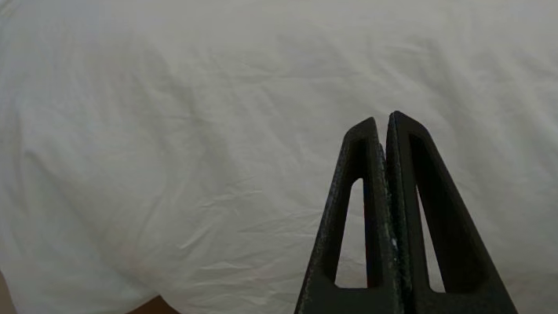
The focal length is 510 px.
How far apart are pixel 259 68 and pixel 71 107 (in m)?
0.252

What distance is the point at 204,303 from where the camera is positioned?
2.312ft

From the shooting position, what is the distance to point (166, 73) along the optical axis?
642 mm

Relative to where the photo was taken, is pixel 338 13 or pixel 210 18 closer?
pixel 338 13

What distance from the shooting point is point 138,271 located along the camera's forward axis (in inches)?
27.84

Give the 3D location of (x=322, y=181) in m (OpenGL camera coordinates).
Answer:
(0.052, -0.028, -0.588)

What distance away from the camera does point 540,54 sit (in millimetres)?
517

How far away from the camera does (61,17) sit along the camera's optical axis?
71.9cm

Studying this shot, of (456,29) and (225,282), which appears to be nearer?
(456,29)

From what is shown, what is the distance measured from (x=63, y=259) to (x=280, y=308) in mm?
306

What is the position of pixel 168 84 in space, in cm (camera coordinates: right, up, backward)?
(-13.2, 8.9, -64.1)

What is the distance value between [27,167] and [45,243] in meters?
0.107

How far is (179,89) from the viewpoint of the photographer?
0.636 meters

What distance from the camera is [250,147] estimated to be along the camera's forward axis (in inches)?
24.06

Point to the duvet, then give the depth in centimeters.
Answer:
(385, 23), 57.2 centimeters

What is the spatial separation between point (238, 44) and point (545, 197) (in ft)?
1.286

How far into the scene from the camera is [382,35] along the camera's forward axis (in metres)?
0.569
